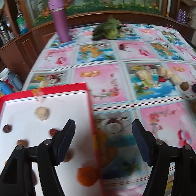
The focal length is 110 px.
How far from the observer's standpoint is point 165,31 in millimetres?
426

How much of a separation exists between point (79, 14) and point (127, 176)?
4.468 feet

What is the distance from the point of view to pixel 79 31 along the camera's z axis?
0.47 meters

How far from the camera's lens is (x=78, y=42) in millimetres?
394

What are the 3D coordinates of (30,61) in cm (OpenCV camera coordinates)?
(-94.8, -49.2, 118.2)

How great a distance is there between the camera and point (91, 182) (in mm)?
113

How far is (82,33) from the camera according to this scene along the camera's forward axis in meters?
0.45

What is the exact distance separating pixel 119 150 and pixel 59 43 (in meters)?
0.48

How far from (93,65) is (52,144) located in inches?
10.10

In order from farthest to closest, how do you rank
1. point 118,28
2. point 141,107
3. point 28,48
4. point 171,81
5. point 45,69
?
point 28,48, point 118,28, point 45,69, point 171,81, point 141,107

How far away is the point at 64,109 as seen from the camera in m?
0.21

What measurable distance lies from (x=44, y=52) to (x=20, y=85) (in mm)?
1289

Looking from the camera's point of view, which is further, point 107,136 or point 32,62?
point 32,62

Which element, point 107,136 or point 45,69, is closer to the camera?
point 107,136

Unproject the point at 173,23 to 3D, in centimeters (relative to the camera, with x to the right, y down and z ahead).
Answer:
(101.0, -100.2, 86.9)

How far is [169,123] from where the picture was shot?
0.18 m

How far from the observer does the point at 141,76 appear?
0.25m

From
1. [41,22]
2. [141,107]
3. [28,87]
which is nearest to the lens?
[141,107]

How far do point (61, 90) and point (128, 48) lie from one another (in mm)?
277

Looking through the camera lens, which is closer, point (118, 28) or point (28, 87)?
point (28, 87)

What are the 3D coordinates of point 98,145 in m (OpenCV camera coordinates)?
(0.000, 0.083, 0.172)

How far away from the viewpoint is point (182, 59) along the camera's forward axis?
11.59 inches

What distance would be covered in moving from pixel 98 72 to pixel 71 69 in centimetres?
8.3
